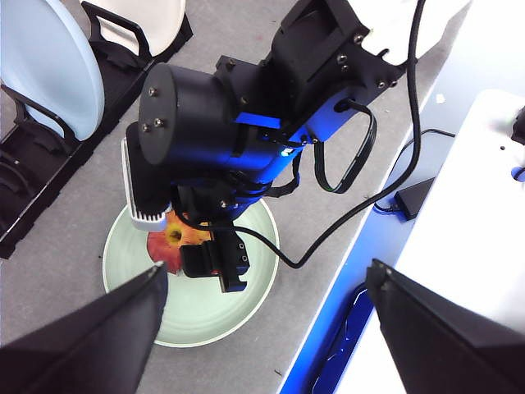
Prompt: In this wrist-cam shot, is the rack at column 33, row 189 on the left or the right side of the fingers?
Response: left

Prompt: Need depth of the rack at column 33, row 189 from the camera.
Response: roughly 468 millimetres

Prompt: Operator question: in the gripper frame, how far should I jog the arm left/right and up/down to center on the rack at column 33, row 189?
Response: 294 millimetres to the left and 82 millimetres down

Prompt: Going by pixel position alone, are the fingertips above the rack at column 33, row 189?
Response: no

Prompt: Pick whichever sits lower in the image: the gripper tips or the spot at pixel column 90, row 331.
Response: the spot at pixel column 90, row 331

